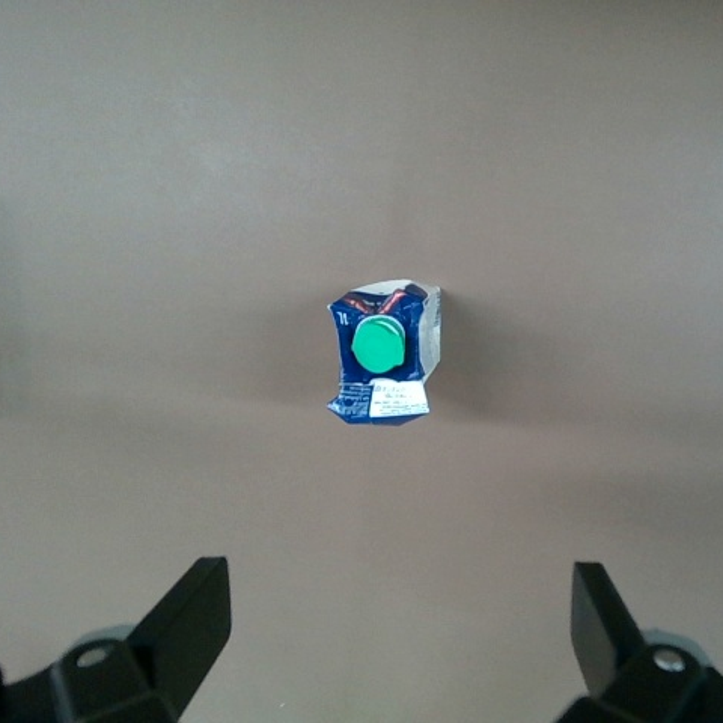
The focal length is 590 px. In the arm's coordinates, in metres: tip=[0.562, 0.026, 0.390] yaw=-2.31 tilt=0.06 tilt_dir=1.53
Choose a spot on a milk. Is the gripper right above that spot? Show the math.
Milk: pixel (384, 353)
Spot straight below the gripper: (447, 364)
Error right in the image: about -0.031 m
Error up in the image: about 0.038 m
Image right, in the arm's axes = (cos(yaw), sin(yaw)) = (cos(-2.31), sin(-2.31)) = (-0.674, -0.739)
Image up, in the arm's axes = (-sin(yaw), cos(yaw)) = (0.739, -0.674)
Move = error right * image right + error up * image up = -0.031 * (-0.674, -0.739) + 0.038 * (0.739, -0.674) = (0.049, -0.003) m
Target = tip + move = (0.562, 0.026) + (0.049, -0.003) = (0.611, 0.023) m
Distance to move = sqrt(0.049^2 + (-0.003)^2) = 0.049 m
Lined up (within 0.02 m)? 0.049 >= 0.02, so no
